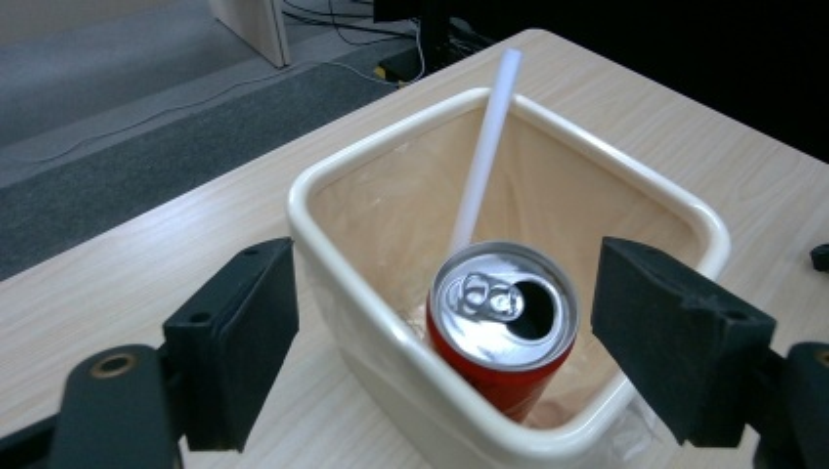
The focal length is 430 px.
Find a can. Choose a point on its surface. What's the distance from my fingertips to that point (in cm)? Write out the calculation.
Where the fingertips would meet: pixel (450, 263), depth: about 11.4 cm
Can: pixel (503, 331), depth: about 15.2 cm
Forward = object depth - fingertip depth = 15.2 - 11.4 = 3.8 cm
Right of the fingertips: about 2.2 cm
Down from the fingertips: about 2.7 cm
Total distance = sqrt(forward^2 + right^2 + down^2) = sqrt(3.8^2 + 2.2^2 + 2.7^2) = 5.2 cm
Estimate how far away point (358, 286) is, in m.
0.161
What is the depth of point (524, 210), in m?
0.290
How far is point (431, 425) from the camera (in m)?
0.195
